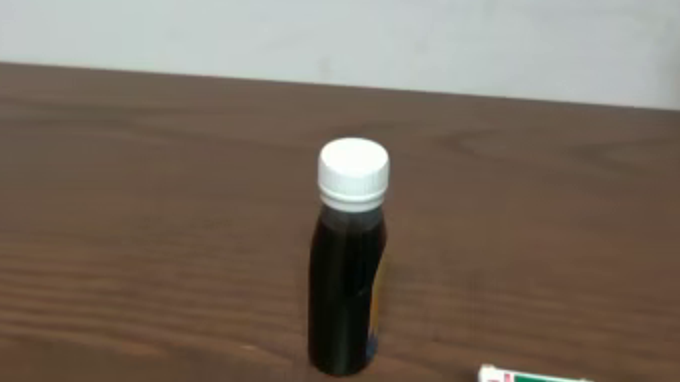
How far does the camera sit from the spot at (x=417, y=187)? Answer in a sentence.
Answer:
It's about 47.3 cm away.
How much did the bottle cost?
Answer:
Can't tell from the photo.
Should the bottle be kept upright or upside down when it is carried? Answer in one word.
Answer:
Upright
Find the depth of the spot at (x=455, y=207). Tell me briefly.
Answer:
Close to 45.3 cm.
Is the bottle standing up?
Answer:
Yes, it is standing up.
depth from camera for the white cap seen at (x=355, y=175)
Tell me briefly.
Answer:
26.8 cm.
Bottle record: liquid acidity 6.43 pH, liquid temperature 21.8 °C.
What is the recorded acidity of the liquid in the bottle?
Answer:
6.43 pH
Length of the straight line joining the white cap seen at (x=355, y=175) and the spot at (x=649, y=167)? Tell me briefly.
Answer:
34.2 cm or so.
